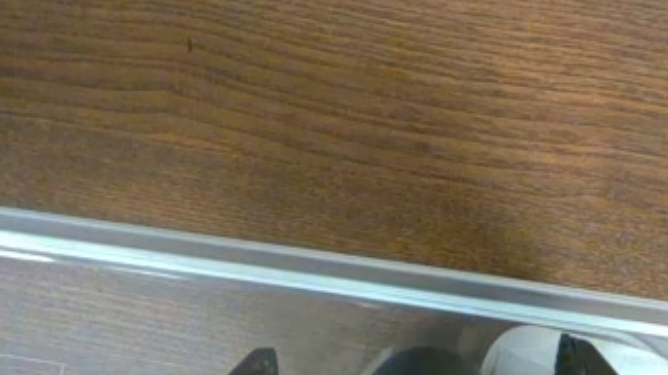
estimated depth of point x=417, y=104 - 8.9 inches
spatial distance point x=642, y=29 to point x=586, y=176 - 2.2 inches
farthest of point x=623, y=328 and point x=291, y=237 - Point x=291, y=237
